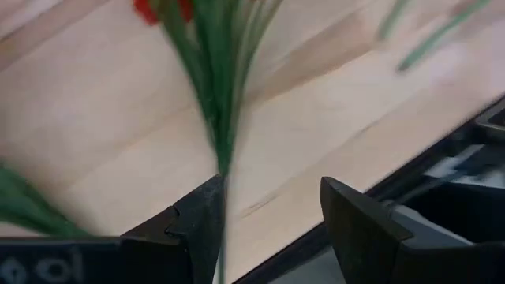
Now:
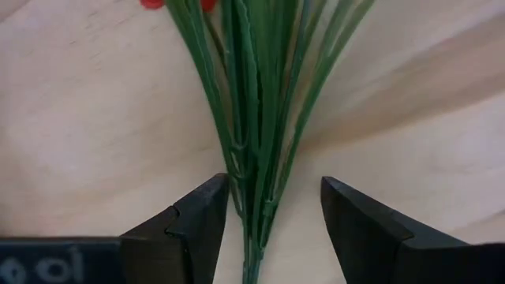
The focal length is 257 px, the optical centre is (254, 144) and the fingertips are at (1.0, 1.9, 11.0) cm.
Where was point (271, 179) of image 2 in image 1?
[229, 117]
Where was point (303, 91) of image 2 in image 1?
[240, 69]
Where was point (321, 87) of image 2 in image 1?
[249, 66]
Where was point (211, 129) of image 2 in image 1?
[187, 97]
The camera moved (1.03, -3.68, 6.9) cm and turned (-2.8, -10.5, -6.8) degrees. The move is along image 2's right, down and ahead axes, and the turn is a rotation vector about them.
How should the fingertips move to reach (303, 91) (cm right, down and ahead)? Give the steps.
In image 1: (240, 69)
Lens distortion: small
With the camera's turn undone = (240, 69) rotated by (2.8, 10.5, 6.8) degrees = (297, 56)
Shift in y = 56 - 91 = -35 px
Pixels from centre = 56 - 144 = -88 px
Depth = (focal length × move down - pixels from centre × move ahead) / shift = (257 × (-3.68) - (-88) × 6.9) / (-35) = (-945.76 - (-607.2)) / (-35) = -338.56 / (-35) = 9.7 cm
Right of the camera = (x - centre x) × depth / focal length = (303 - 254) × 9.7 / 257 = 1.8 cm
Down from the camera = (y - centre y) × depth / focal length = (91 - 144) × 9.7 / 257 = -2.0 cm
From the fingertips = (right, down, depth) - fingertips = (1.8, -2.0, 9.7) - (1.0, 1.9, 11.0) = (0.8, -3.9, -1.3) cm
If I closed now, would that point be between the fingertips? no
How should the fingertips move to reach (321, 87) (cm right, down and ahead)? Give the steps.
In image 1: (249, 66)
Lens distortion: small
With the camera's turn undone = (249, 66) rotated by (2.8, 10.5, 6.8) degrees = (307, 53)
Shift in y = 53 - 87 = -34 px
Pixels from centre = 53 - 144 = -91 px
Depth = (focal length × move down - pixels from centre × move ahead) / shift = (257 × (-3.68) - (-91) × 6.9) / (-34) = (-945.76 - (-627.9)) / (-34) = -317.86 / (-34) = 9.3 cm
Right of the camera = (x - centre x) × depth / focal length = (321 - 254) × 9.3 / 257 = 2.4 cm
Down from the camera = (y - centre y) × depth / focal length = (87 - 144) × 9.3 / 257 = -2.1 cm
From the fingertips = (right, down, depth) - fingertips = (2.4, -2.1, 9.3) - (1.0, 1.9, 11.0) = (1.4, -4.0, -1.7) cm
If I closed now, would that point be between the fingertips? no
